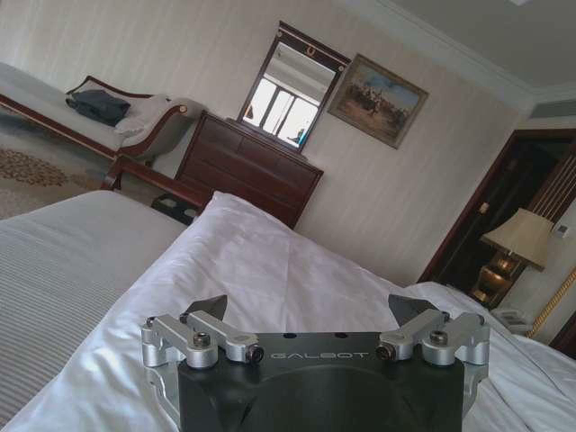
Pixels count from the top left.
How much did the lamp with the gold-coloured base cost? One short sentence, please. I can't tell the lamp's price from the photo.
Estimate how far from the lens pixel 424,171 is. 363 cm
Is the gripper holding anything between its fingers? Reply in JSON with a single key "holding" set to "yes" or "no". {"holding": "no"}
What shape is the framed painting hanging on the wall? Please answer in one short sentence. The framed painting is rectangular.
